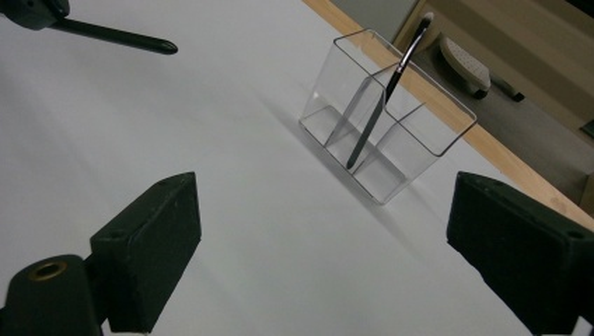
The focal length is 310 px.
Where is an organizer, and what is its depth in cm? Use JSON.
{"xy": [426, 119], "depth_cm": 28.0}
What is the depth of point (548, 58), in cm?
110.2
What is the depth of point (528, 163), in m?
1.499
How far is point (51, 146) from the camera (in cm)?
23.5
